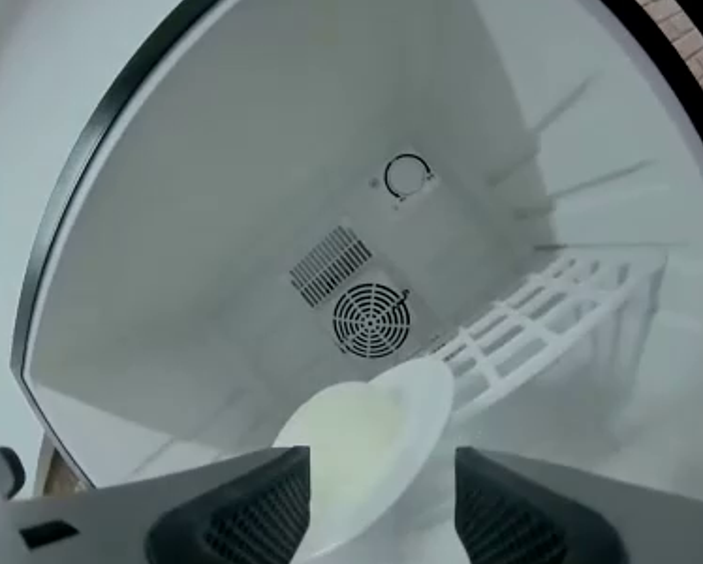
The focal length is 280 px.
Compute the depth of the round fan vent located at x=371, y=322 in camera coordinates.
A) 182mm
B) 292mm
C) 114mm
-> B
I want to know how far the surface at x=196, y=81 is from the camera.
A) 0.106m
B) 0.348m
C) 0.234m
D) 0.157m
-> A
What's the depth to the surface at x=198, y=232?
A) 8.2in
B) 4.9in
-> A
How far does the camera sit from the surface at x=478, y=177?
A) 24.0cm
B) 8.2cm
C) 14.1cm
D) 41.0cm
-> A
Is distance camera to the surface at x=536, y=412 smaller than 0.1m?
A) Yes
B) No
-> B
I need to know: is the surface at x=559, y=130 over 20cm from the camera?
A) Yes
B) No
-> B
